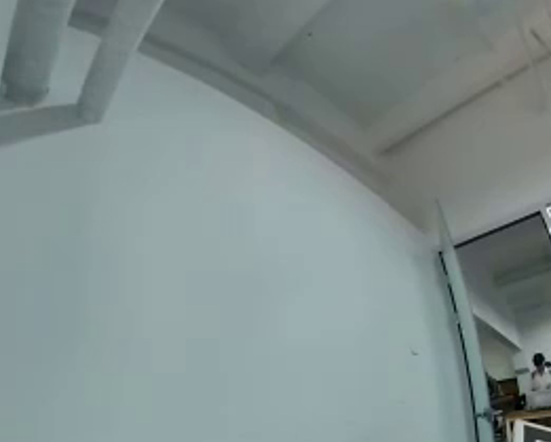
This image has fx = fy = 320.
(1) How far into the scene is the point at (155, 225), counting from the camera?
1: 895mm 2: 1388mm 3: 2152mm 4: 3336mm
Solution: 1
(2) How far into the scene is the point at (205, 261), counting from the camera?
1: 612mm 2: 955mm
Solution: 2
(3) How far into the scene is the point at (186, 402), counting from the camera?
1: 678mm 2: 1396mm 3: 160mm 4: 329mm
Solution: 1
(4) How far into the scene is the point at (195, 102), counting from the camera?
1: 4137mm 2: 1346mm 3: 2360mm
Solution: 2
(5) How far into the scene is the point at (150, 96), counting from the camera?
1: 588mm 2: 1183mm 3: 2380mm 4: 292mm
Solution: 2
(6) How far into the scene is the point at (357, 140), counting from the camera?
1: 1953mm 2: 7154mm 3: 3010mm 4: 4640mm
Solution: 3
(7) Give me the depth of the point at (387, 199).
1: 5925mm 2: 2923mm
Solution: 2
(8) Using depth, how far is the point at (186, 402) from the point at (195, 102)?
1: 2152mm 2: 1162mm
Solution: 2
